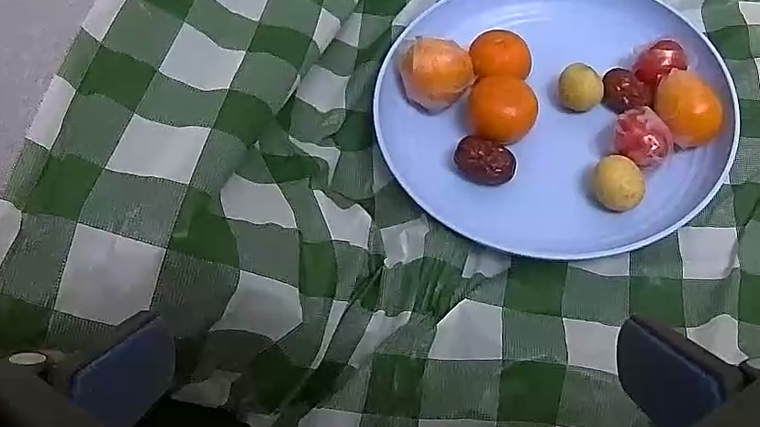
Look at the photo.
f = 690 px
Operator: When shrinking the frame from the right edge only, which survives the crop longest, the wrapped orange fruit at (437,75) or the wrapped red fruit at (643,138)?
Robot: the wrapped orange fruit
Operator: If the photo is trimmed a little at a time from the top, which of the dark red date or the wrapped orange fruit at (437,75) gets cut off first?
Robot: the wrapped orange fruit
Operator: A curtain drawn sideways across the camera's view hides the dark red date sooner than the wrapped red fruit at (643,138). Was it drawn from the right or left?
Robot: left
